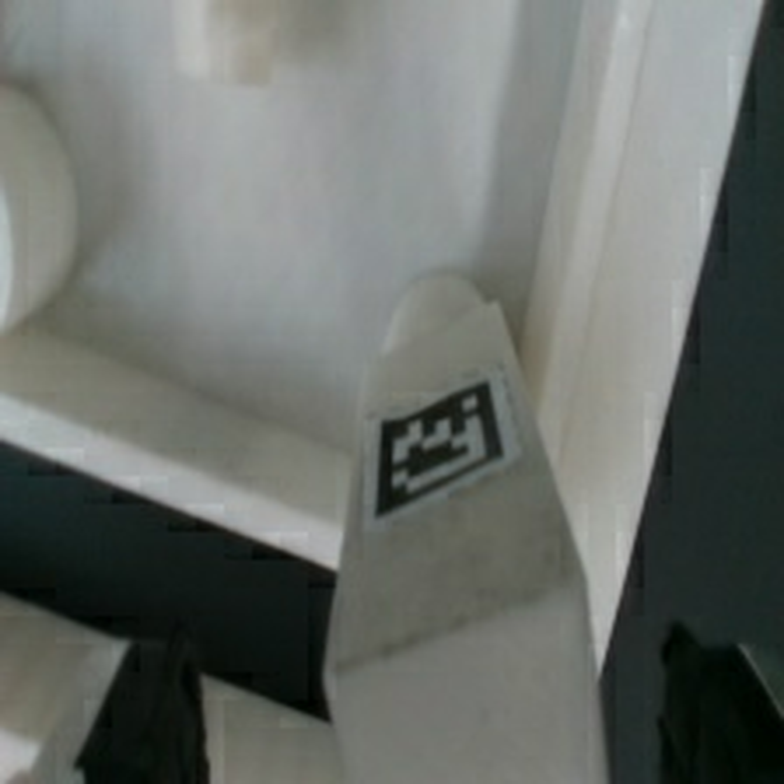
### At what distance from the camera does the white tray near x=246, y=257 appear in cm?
14.5 centimetres

